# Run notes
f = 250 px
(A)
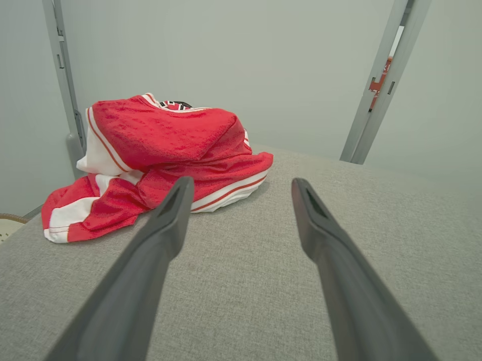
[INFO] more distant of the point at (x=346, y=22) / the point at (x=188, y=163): point at (x=346, y=22)
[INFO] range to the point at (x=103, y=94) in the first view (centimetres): 84.8
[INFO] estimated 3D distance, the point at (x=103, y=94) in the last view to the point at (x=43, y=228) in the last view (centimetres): 74.4
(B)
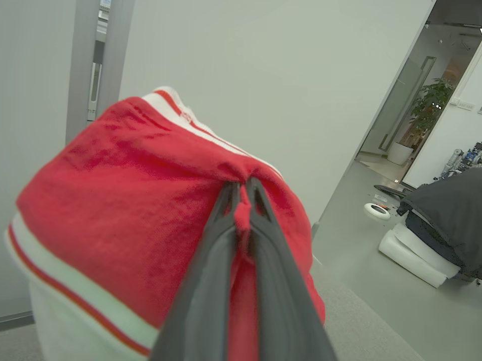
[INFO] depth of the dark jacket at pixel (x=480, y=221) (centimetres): 126.0
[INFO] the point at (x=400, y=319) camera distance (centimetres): 115.9
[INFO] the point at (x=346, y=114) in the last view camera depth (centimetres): 88.8
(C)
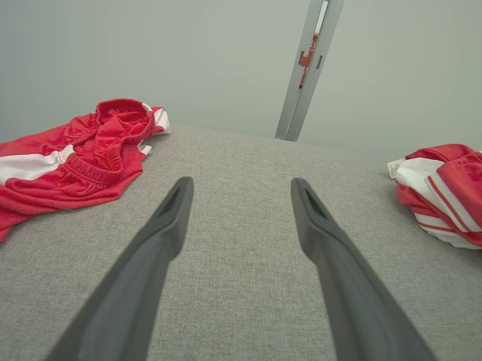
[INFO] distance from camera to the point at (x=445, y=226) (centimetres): 27.7
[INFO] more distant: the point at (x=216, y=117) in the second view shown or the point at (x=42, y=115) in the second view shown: point at (x=216, y=117) in the second view shown
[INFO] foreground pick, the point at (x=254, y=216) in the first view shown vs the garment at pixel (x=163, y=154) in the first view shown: garment at pixel (x=163, y=154) in the first view shown
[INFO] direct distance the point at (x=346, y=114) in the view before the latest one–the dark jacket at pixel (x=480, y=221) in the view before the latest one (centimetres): 104.4
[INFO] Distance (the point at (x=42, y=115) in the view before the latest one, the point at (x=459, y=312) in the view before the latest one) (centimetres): 206.4
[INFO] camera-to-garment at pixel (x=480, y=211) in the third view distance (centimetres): 23.8
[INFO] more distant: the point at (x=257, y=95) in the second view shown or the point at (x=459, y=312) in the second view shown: point at (x=459, y=312) in the second view shown
